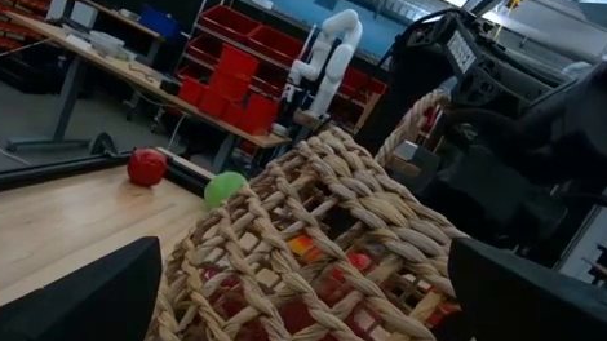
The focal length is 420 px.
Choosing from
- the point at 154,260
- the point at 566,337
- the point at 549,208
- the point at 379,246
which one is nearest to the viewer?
the point at 566,337

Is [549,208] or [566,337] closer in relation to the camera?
[566,337]

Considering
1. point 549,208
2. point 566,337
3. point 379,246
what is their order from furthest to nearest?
point 549,208
point 379,246
point 566,337

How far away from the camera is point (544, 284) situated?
79mm

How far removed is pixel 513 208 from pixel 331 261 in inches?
5.84

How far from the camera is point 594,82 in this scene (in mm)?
276

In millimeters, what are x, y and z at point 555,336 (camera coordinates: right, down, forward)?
(44, 29, 75)

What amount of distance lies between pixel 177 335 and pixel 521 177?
23.3 centimetres

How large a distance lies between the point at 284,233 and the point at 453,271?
8.9 centimetres

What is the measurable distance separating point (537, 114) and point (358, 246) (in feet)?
0.667

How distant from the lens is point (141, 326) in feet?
0.297

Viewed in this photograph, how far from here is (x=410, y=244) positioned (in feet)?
0.563

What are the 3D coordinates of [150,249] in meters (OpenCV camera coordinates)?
(-0.036, 0.019, 0.097)

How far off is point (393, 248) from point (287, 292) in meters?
0.046

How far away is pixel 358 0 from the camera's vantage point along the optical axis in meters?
4.611

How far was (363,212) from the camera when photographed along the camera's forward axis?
0.596 ft

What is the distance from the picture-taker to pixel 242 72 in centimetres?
225.0

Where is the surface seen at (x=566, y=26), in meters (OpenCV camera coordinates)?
(2.357, -1.292, 3.954)

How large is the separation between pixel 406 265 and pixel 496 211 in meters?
0.118

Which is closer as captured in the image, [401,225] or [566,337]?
[566,337]

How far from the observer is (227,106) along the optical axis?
2253mm

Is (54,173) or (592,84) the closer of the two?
(592,84)

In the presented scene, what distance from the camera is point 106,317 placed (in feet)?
0.247
